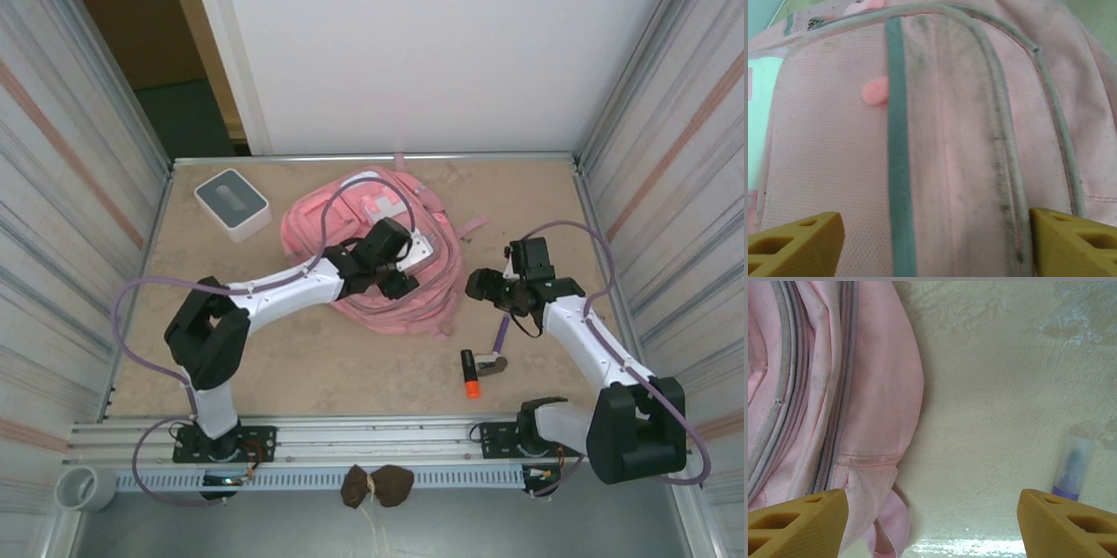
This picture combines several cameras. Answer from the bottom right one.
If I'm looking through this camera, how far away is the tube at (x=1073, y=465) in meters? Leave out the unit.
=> 0.152
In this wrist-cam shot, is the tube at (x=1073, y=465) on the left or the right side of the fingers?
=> right
